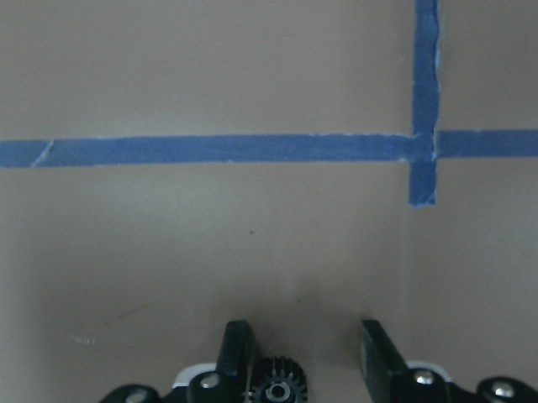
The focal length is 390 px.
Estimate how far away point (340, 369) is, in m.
0.153
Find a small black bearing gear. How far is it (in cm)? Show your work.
Pixel: (277, 379)
Endpoints: (250, 379), (305, 379)
Size in the image = 305 - 250 = 55 px
Physical size ≈ 2.1 cm
Depth = focal length * physical size / size in the image = 390 * 2.1 / 55 = 14.9 cm
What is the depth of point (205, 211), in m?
0.146
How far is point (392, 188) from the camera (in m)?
0.144
